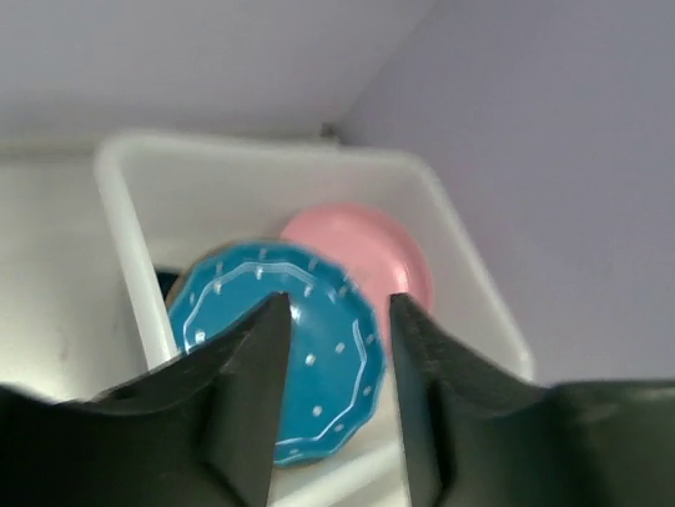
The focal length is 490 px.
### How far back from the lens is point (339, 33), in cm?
It's roughly 59.1 cm from the lens.

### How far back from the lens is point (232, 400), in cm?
It's roughly 8.3 cm from the lens.

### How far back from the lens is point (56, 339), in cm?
It's roughly 41.1 cm from the lens.

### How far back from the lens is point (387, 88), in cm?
It's roughly 70.5 cm from the lens.

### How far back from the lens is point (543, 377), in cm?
It's roughly 62.5 cm from the lens.

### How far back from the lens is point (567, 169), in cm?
It's roughly 55.1 cm from the lens.

